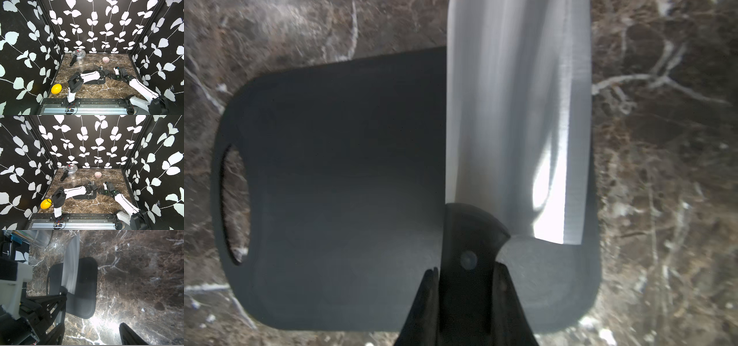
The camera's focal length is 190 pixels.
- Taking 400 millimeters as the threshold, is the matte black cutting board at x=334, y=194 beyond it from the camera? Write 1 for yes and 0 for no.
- 0
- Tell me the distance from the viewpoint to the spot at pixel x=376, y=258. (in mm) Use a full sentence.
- The distance between the lens and the spot at pixel x=376, y=258 is 163 millimeters.
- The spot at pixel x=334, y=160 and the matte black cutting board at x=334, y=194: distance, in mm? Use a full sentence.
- The matte black cutting board at x=334, y=194 lies at a distance from the spot at pixel x=334, y=160 of about 27 millimeters.
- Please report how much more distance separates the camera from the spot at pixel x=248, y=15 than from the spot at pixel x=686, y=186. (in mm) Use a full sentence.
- The spot at pixel x=248, y=15 is farther from the camera than the spot at pixel x=686, y=186 by 31 millimeters.
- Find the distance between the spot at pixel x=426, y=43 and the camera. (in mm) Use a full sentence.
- The scene depth at the spot at pixel x=426, y=43 is 157 millimeters.
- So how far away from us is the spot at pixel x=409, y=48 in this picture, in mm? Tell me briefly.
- The depth of the spot at pixel x=409, y=48 is 159 millimeters.
